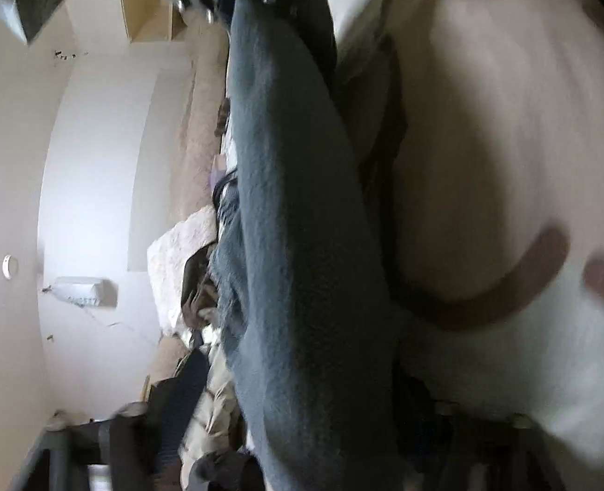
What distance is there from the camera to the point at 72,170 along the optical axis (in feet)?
3.631

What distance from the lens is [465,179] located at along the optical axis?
86mm

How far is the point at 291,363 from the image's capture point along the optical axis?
0.070 meters

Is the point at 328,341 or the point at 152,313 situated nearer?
the point at 328,341

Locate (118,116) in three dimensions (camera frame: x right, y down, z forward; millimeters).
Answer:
(-963, -737, 1202)

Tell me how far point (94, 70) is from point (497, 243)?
196.9 cm

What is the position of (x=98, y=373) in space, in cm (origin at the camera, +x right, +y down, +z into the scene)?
(-107.4, 64.5, 111.5)

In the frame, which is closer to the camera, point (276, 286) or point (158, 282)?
point (276, 286)

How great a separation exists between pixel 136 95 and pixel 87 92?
334 millimetres

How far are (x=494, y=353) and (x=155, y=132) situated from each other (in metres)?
1.584

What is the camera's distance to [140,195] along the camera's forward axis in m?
1.246

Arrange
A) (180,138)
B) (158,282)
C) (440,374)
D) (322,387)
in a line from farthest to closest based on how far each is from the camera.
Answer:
(180,138) → (158,282) → (440,374) → (322,387)

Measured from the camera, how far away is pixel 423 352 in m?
0.098

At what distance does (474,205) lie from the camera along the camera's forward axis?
83 mm

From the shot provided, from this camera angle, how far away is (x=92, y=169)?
3.784 ft

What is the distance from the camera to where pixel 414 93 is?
0.353 ft

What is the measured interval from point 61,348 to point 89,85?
149.2 cm

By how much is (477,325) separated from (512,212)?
0.037 metres

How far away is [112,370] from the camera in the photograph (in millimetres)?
1149

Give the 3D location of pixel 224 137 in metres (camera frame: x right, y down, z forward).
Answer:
(-0.270, -0.394, 0.957)

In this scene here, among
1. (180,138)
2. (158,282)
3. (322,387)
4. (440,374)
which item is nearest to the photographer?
(322,387)

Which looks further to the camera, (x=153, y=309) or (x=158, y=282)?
(x=153, y=309)

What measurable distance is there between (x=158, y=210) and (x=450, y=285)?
1.417 m
